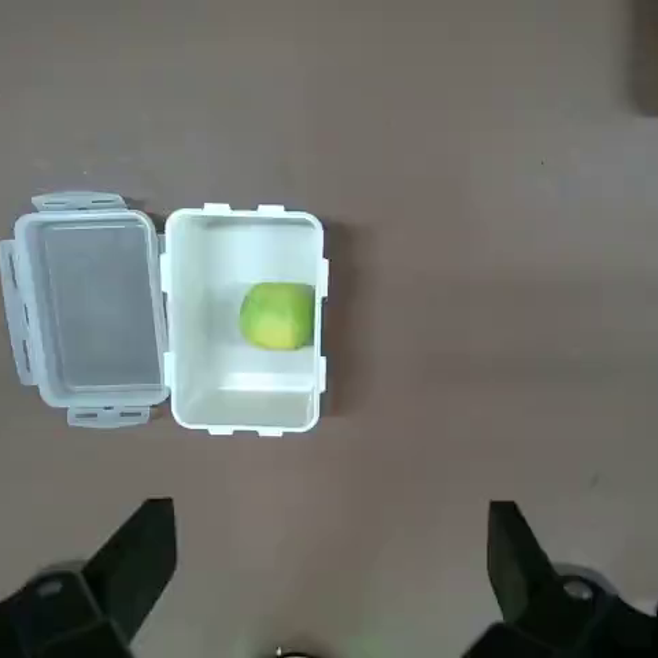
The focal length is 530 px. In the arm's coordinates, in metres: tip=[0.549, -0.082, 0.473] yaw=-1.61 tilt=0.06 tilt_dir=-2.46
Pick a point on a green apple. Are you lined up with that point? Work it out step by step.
Green apple: at (276, 315)
Where the gripper would land: (347, 311)
Offset right in the picture ≈ -0.071 m
Offset up in the picture ≈ 0.007 m
Picture right, in the arm's axes = (cos(yaw), sin(yaw)) = (cos(-1.61), sin(-1.61)) = (-0.039, -0.999)
Picture up, in the arm's axes = (-sin(yaw), cos(yaw)) = (0.999, -0.039)
Move = offset right × picture right + offset up × picture up = -0.071 × (-0.039, -0.999) + 0.007 × (0.999, -0.039) = (0.010, 0.071) m
New position = tip + move = (0.549, -0.082) + (0.010, 0.071) = (0.559, -0.011) m
Distance to move = √(0.010² + 0.071²) = 0.072 m
Lined up (within 0.02 m)? 0.072 ≥ 0.02, so no
